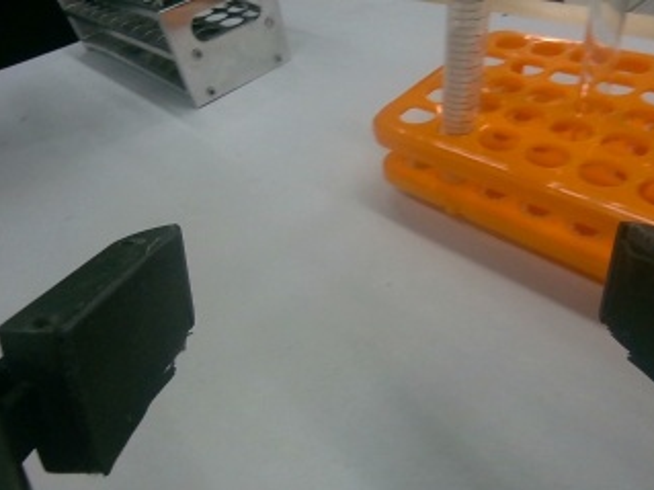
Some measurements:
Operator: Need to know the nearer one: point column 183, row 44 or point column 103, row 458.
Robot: point column 103, row 458
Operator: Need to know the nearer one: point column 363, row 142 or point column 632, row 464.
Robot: point column 632, row 464
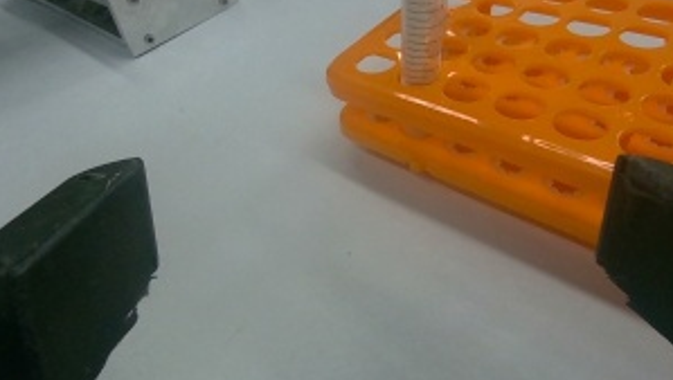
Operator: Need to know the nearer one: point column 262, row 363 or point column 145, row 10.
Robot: point column 262, row 363
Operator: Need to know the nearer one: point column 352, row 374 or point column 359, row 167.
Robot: point column 352, row 374
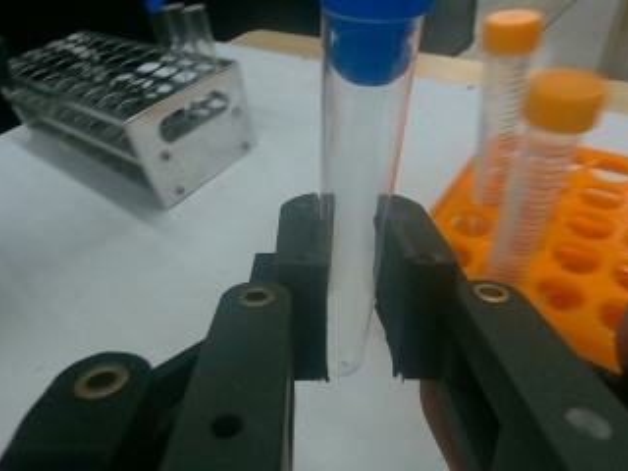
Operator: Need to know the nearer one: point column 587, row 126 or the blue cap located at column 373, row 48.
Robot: the blue cap located at column 373, row 48
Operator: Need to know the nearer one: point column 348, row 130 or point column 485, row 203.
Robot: point column 348, row 130
